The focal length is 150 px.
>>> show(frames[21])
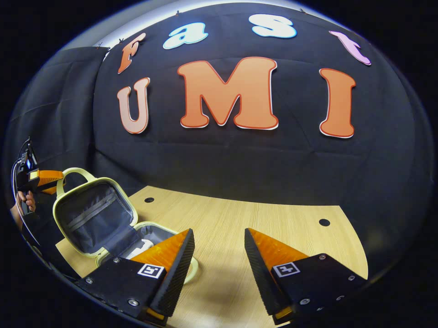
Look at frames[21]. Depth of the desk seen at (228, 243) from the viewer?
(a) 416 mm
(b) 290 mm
(a) 416 mm
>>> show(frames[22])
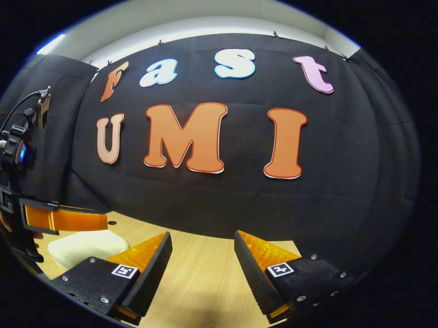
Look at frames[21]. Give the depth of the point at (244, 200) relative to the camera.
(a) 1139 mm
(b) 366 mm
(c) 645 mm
(c) 645 mm
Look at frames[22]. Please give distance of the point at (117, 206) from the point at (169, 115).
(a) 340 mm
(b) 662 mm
(b) 662 mm
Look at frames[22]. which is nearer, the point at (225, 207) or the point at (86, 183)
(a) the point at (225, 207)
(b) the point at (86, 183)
(a) the point at (225, 207)
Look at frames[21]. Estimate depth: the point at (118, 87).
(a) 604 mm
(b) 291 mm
(a) 604 mm
